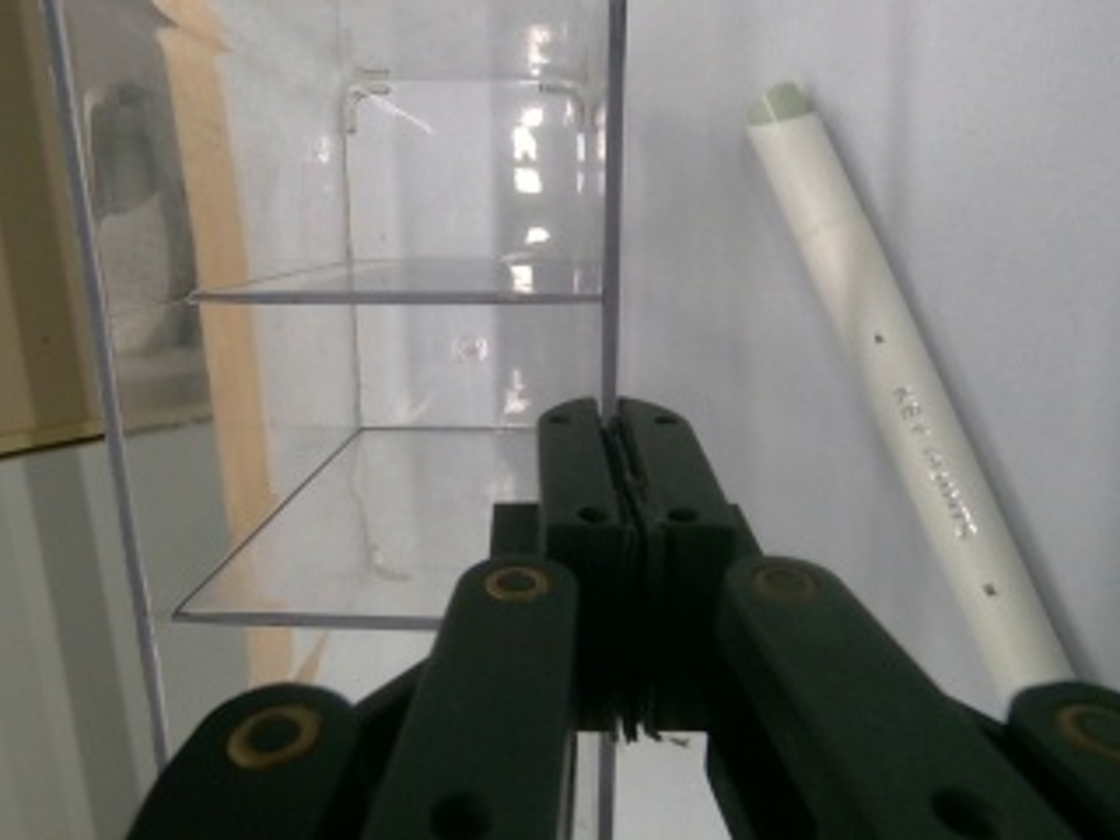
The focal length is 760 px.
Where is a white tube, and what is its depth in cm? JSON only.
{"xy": [918, 418], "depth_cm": 14.3}
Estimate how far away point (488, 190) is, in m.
0.20
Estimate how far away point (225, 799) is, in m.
0.05
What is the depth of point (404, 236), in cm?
20.2
